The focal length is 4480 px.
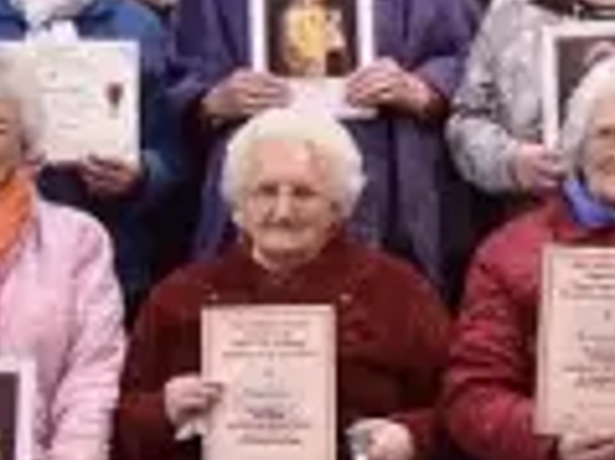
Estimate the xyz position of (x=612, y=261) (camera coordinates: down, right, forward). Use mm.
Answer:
(51, 492, 7248)

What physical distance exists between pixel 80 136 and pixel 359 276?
0.67 meters

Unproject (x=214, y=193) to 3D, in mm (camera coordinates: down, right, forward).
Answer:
(-62, -159, 7761)

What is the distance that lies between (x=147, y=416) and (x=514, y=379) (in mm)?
601

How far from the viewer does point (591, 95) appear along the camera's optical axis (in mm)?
7327

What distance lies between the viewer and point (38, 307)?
7.38 metres

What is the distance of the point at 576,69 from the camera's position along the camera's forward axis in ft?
25.0

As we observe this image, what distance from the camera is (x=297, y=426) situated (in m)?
7.28

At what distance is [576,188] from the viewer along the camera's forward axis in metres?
7.40

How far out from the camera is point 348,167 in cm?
730

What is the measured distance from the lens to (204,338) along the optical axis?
7.31 metres

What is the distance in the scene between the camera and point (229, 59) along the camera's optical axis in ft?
25.8

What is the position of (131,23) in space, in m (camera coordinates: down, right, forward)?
(-0.36, -0.31, 7.95)

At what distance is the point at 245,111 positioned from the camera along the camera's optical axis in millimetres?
7740

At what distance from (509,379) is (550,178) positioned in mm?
395
